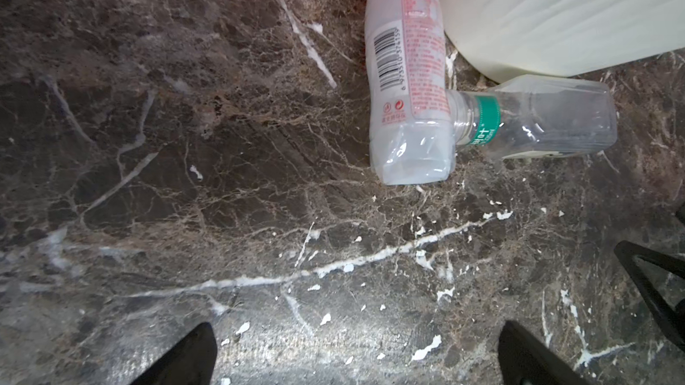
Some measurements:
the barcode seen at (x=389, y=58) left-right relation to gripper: right
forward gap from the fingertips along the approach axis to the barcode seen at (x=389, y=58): 5.0 inches
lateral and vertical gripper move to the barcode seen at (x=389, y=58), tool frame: 0.8 inches right and 2.7 inches up
